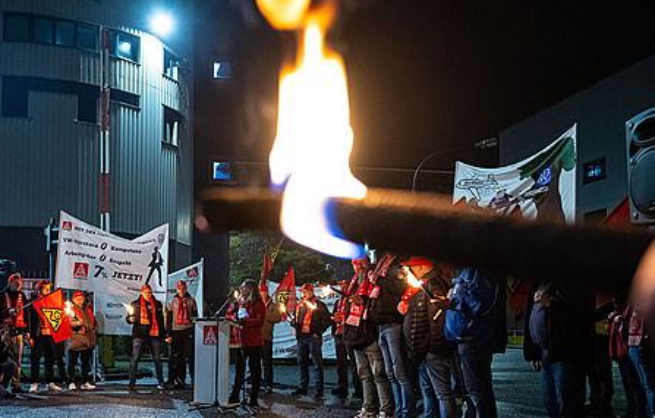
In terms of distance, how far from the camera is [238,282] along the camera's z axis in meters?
39.0

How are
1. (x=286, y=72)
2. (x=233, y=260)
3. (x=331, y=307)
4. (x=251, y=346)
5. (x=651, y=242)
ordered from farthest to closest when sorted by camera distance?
(x=233, y=260) > (x=331, y=307) > (x=251, y=346) > (x=286, y=72) > (x=651, y=242)

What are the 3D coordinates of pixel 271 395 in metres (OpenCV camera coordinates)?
(-0.99, 3.32, 13.08)

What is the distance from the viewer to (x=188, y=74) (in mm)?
34383

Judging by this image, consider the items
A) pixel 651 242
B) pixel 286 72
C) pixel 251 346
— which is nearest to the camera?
pixel 651 242

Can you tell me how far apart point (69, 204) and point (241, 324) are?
19.8m

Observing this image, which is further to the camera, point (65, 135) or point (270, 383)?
point (65, 135)

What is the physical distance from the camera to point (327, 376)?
17.6 m

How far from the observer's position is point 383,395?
9.13 metres

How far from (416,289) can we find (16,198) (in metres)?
23.8

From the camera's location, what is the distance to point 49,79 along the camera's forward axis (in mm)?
29133

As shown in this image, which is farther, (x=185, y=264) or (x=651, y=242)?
(x=185, y=264)

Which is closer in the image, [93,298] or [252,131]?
[93,298]

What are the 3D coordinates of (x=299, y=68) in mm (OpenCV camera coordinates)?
(-109, -548, 2877)

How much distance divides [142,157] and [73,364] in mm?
18143

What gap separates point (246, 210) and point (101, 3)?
3166 centimetres

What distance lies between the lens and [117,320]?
16456 mm

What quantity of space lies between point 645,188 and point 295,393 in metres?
10.3

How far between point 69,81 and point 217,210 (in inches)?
1195

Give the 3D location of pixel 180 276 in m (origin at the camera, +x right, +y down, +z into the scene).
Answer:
(-3.63, 1.67, 18.24)

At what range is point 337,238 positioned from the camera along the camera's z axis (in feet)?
3.63

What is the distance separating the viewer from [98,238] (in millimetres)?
14794

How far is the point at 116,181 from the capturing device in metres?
30.1
